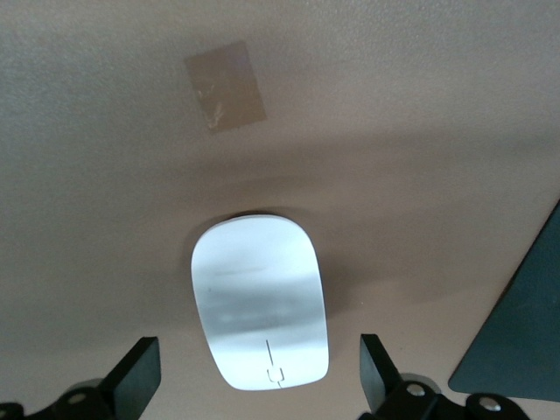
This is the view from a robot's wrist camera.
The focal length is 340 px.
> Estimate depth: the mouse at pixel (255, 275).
15.4 cm
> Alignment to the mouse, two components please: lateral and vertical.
left by 0.2 cm, then up by 3.5 cm
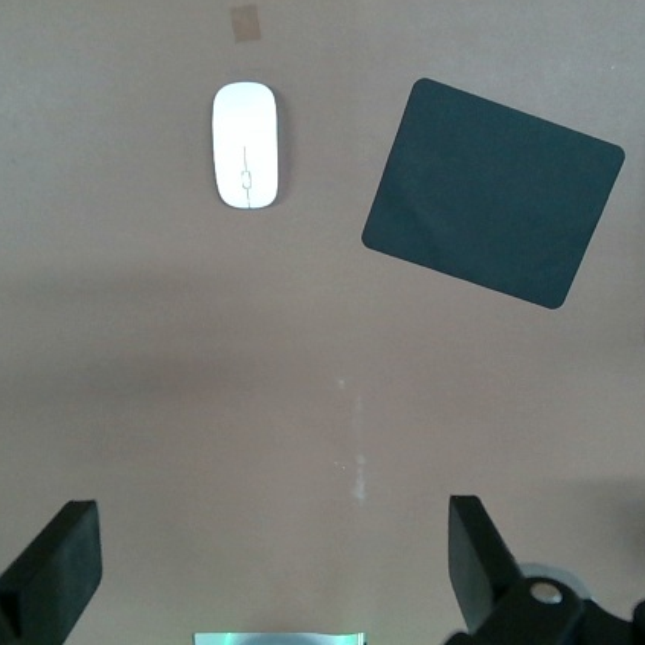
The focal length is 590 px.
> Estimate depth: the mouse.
52.7 cm
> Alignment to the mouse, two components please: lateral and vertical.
left by 5.4 cm, then up by 18.5 cm
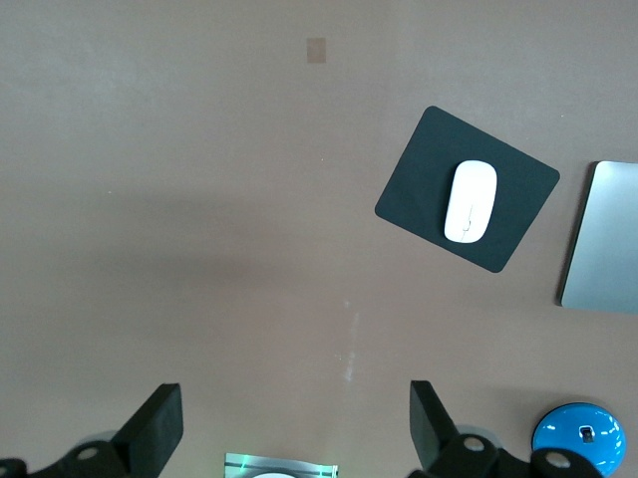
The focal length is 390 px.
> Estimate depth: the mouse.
51.5 cm
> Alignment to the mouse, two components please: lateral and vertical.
right by 21.1 cm, then up by 9.7 cm
